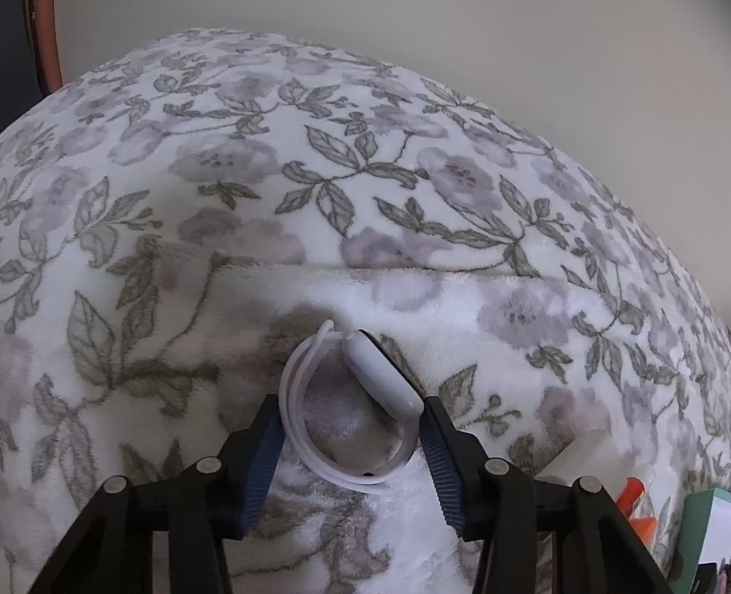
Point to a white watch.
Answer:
[367,394]

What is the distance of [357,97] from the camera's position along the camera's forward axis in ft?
0.86

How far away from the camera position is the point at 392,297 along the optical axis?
147mm

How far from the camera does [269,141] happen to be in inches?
7.98

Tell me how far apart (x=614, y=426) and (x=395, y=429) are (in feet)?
0.48

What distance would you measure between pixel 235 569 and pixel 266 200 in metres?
0.18

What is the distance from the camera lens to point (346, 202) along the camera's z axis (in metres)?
0.18

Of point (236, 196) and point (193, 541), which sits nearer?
point (193, 541)

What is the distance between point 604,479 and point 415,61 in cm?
43.8

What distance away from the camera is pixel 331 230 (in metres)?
0.17

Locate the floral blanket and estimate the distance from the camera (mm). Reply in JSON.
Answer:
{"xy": [236, 195], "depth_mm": 170}

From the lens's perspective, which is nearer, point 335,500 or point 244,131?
point 335,500

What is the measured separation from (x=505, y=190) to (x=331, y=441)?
0.22m

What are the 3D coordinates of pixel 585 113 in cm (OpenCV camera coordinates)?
(26.0, -21.9, 28.1)

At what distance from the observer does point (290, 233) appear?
16.4cm

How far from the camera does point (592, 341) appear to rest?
0.572ft

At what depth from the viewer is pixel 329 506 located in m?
0.10

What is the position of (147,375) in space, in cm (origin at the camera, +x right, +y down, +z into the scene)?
(-8.9, 3.1, 11.1)

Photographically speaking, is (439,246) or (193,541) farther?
(439,246)
